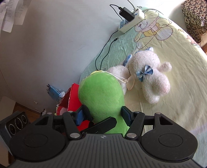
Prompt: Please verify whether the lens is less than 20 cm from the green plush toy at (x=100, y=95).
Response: Yes

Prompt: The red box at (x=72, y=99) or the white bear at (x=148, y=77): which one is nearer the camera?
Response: The white bear

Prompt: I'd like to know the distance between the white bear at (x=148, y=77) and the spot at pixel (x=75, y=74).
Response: 82.6 cm

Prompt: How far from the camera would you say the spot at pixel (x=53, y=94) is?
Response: 113.5 cm

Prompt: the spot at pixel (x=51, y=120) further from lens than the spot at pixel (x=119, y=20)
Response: No

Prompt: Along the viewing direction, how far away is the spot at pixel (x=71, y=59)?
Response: 76.4 cm

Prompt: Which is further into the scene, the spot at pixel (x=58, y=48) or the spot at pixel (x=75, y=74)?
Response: The spot at pixel (x=75, y=74)

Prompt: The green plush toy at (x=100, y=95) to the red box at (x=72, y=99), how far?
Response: 25.8 cm

